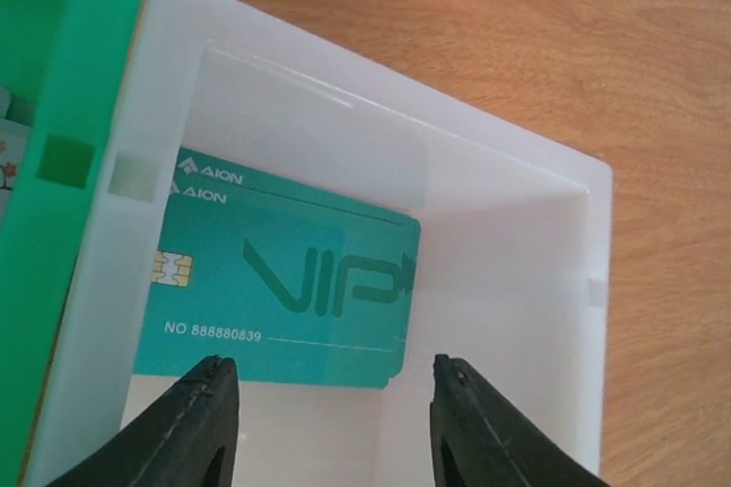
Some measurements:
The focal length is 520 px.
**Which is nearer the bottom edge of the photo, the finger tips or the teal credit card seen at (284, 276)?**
the finger tips

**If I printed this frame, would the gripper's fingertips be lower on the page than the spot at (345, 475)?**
no

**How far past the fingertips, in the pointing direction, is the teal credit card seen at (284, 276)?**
about 0.058 m

